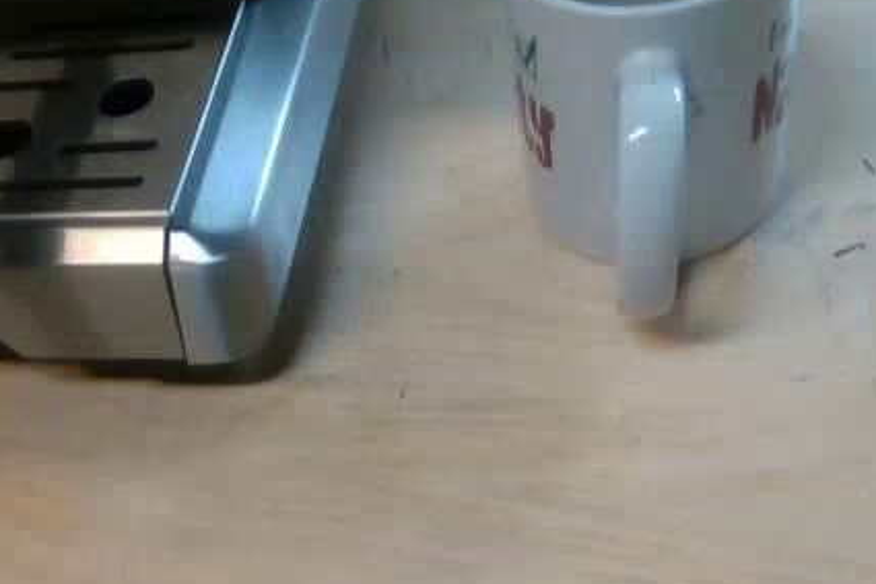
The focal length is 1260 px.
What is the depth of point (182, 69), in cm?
41.0
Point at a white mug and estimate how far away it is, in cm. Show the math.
Pixel: (699, 81)
Edges: (520, 127), (788, 127)
Apparent span = 788 − 520 = 268 px
Physical span ≈ 7.8 cm
Distance from the camera = focal length × physical span ÷ apparent span = 1260 × 7.8 ÷ 268 = 36.7 cm
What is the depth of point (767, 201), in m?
0.39
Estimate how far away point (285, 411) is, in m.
0.39
